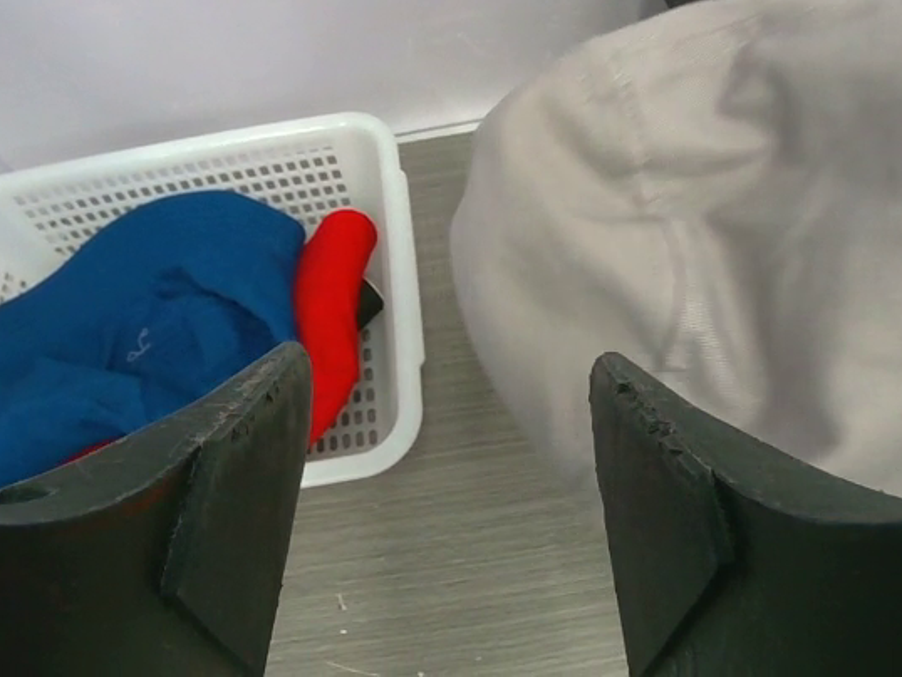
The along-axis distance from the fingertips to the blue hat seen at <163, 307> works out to 25 centimeters.
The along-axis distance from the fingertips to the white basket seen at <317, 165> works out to 34 centimeters.
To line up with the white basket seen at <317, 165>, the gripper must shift left.
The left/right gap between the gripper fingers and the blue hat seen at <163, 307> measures 22 centimeters to the left.
